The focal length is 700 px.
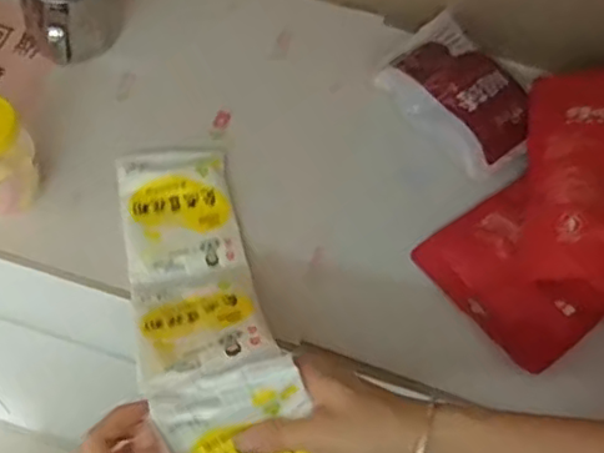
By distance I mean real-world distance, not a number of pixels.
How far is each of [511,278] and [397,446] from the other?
0.225 metres

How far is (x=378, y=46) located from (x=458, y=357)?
29.1 cm

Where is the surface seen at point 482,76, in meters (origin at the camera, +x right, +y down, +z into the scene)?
(0.156, -0.133, 0.651)

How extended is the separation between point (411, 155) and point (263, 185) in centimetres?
13.2

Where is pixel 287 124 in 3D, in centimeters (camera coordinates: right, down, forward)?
(-1.4, -9.1, 62.7)

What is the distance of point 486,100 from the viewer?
0.642m

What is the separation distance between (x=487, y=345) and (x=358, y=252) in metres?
0.119

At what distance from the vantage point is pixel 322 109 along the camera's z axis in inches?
25.11

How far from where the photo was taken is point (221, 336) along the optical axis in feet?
1.471

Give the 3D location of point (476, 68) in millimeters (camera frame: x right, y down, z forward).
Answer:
(151, -141, 653)

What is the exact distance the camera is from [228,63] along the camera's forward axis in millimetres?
635

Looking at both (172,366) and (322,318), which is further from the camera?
(322,318)

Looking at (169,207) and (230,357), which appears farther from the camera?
(169,207)

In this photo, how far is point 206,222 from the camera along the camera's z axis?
1.826 feet

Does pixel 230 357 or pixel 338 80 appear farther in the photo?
pixel 338 80

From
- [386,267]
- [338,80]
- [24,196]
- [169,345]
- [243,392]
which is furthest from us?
[338,80]

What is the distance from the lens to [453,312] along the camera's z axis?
1.881ft

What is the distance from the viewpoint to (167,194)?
1.855ft

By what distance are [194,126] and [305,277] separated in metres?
0.168

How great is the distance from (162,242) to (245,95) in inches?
6.52

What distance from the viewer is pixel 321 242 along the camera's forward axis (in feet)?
1.935

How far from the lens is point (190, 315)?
481 mm

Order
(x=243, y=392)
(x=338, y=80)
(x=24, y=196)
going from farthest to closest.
(x=338, y=80), (x=24, y=196), (x=243, y=392)
